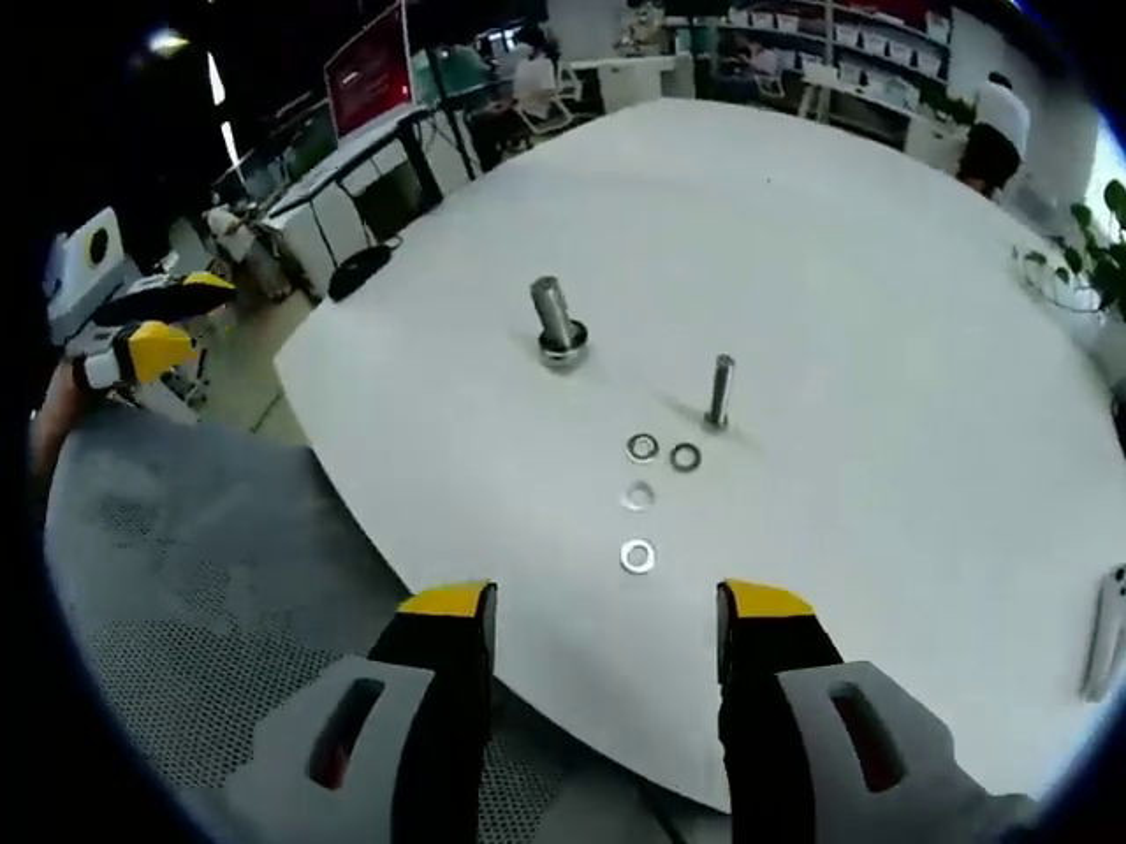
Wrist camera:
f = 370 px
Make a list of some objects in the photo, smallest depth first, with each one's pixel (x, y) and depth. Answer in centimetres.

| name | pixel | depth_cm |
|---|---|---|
| metal washer | [639, 496] | 20.4 |
| metal bolt | [715, 417] | 21.0 |
| metal washer | [685, 456] | 21.1 |
| metal bolt | [549, 301] | 21.9 |
| metal washer | [643, 447] | 21.9 |
| white desk | [657, 354] | 25.4 |
| white chair | [544, 115] | 180.9 |

